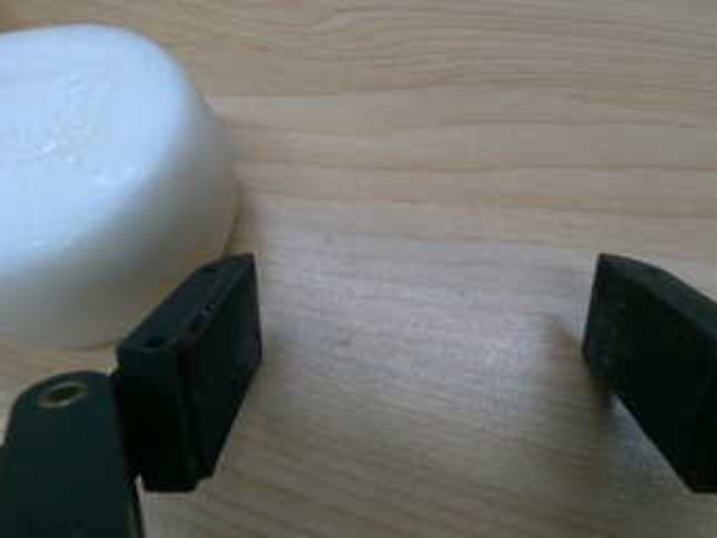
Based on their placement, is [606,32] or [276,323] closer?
[276,323]

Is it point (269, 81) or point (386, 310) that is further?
point (269, 81)

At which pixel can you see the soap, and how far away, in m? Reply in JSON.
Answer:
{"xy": [52, 182], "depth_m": 0.084}

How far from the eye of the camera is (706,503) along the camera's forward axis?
83mm

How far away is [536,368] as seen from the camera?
101mm

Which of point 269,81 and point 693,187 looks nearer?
point 693,187

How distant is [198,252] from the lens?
0.09m

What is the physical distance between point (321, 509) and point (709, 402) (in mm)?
66

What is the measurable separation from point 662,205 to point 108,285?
126mm

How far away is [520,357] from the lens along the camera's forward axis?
103 millimetres

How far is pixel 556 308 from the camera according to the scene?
0.353ft

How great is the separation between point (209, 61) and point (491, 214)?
0.321 feet

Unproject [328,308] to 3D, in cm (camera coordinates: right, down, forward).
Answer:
(-0.7, 0.9, 11.0)

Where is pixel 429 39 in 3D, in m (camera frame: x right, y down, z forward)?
(0.022, -0.072, 0.152)

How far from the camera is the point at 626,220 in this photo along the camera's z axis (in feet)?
0.39

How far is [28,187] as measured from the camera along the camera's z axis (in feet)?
0.28

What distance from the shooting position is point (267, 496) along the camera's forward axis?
0.303 feet
